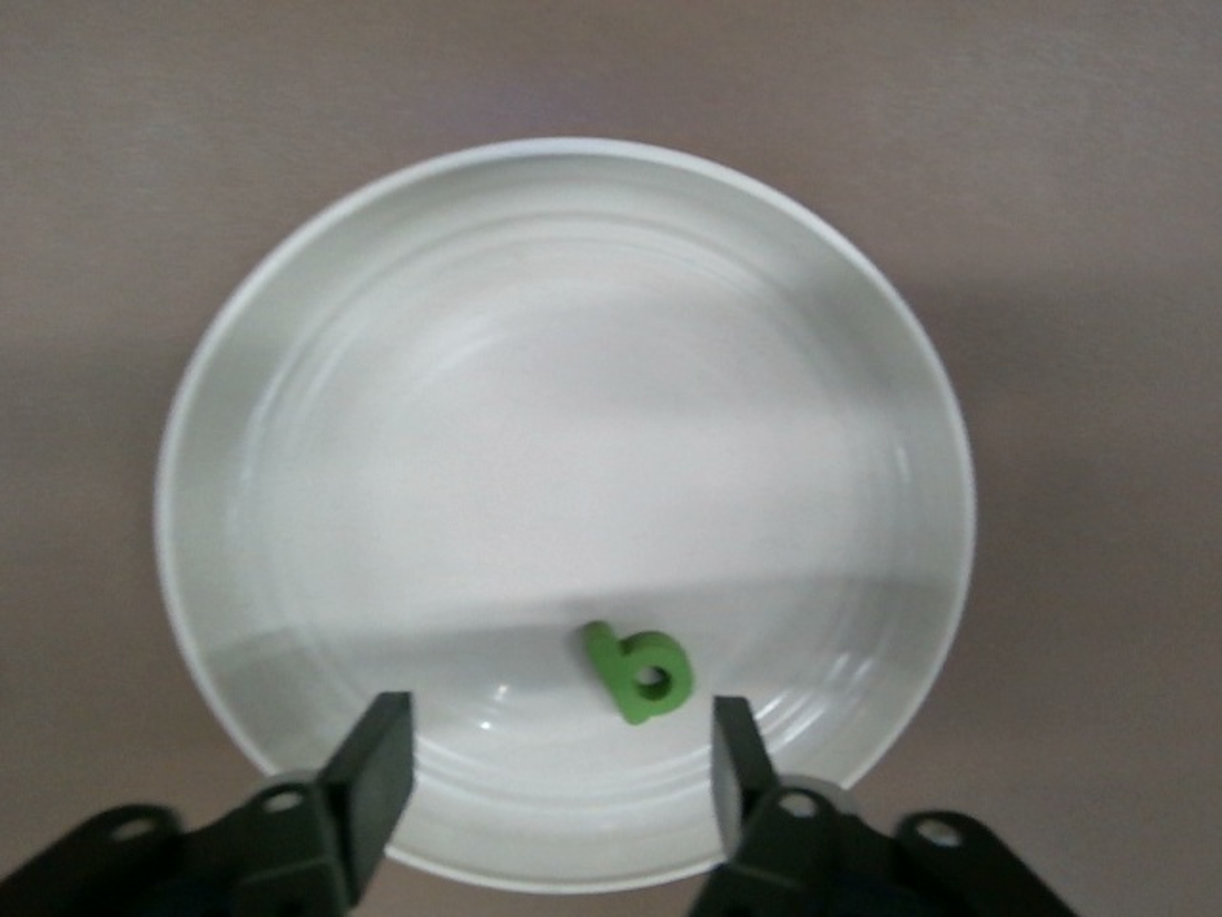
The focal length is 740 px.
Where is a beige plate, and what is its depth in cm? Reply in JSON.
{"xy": [573, 383], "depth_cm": 18.9}
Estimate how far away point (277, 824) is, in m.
0.108
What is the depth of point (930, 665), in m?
0.192
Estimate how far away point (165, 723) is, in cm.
21.5
